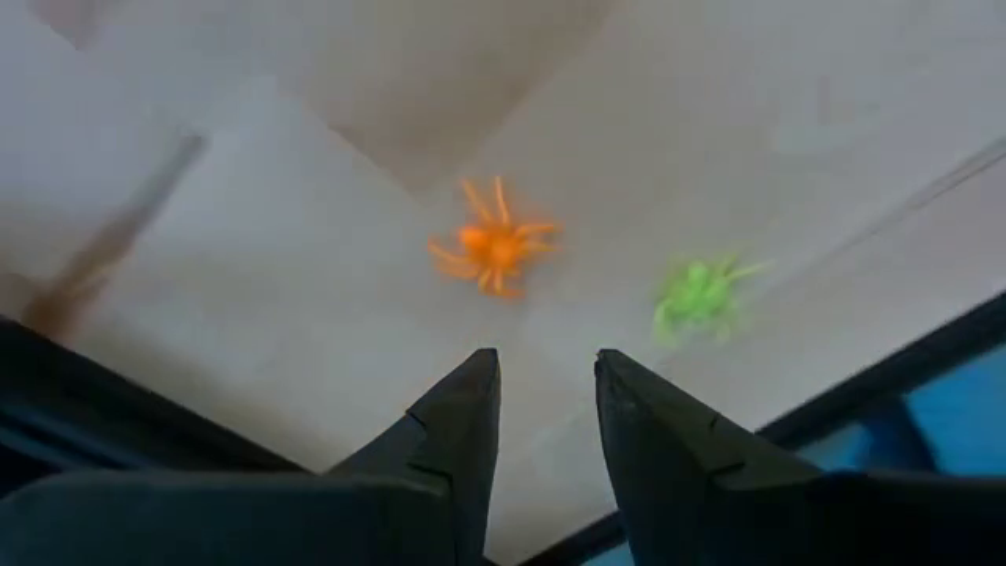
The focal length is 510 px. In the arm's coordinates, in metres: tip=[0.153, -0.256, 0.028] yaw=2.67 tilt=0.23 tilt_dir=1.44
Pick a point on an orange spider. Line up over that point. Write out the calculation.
Orange spider: at (494, 244)
Spot straight below the gripper: (531, 281)
Gap right in the picture ~ -0.010 m
Gap up in the picture ~ 0.013 m
Picture right, in the arm's axes = (cos(yaw), sin(yaw)) = (cos(2.67), sin(2.67)) = (-0.891, 0.454)
Picture up, in the arm's axes = (-sin(yaw), cos(yaw)) = (-0.454, -0.891)
Move = gap right * picture right + gap up * picture up = -0.010 * (-0.891, 0.454) + 0.013 * (-0.454, -0.891) = (0.003, -0.016) m
Target = tip + move = (0.153, -0.256) + (0.003, -0.016) = (0.156, -0.272) m
Distance to move = sqrt(0.003**2 + (-0.016)**2) = 0.016 m
Already lined up (within 0.02 m)? 0.016 < 0.02, so yes
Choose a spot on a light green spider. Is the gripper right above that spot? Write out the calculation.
Light green spider: at (697, 294)
Spot straight below the gripper: (531, 281)
Gap right in the picture ~ 0.048 m
Gap up in the picture ~ -0.006 m
Picture right, in the arm's axes = (cos(yaw), sin(yaw)) = (cos(2.67), sin(2.67)) = (-0.891, 0.454)
Picture up, in the arm's axes = (-sin(yaw), cos(yaw)) = (-0.454, -0.891)
Move = gap right * picture right + gap up * picture up = 0.048 * (-0.891, 0.454) + (-0.006) * (-0.454, -0.891) = (-0.040, 0.027) m
Target = tip + move = (0.153, -0.256) + (-0.040, 0.027) = (0.113, -0.229) m
Distance to move = sqrt((-0.040)**2 + 0.027**2) = 0.048 m
Lined up (within 0.02 m)? 0.048 >= 0.02, so no
